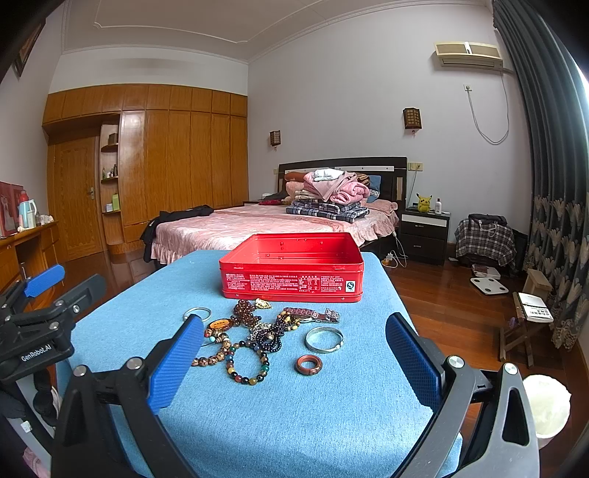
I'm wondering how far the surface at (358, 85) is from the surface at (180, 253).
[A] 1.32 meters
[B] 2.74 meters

[B] 2.74 meters

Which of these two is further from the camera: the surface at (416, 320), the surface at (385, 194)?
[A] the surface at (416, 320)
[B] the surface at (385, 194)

[B] the surface at (385, 194)

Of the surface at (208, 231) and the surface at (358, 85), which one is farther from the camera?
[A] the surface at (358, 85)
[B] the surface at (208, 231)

[A] the surface at (358, 85)

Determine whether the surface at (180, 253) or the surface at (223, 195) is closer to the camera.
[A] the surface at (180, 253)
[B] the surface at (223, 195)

[A] the surface at (180, 253)

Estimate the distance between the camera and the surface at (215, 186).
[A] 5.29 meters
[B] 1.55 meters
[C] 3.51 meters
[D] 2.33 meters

[C] 3.51 meters

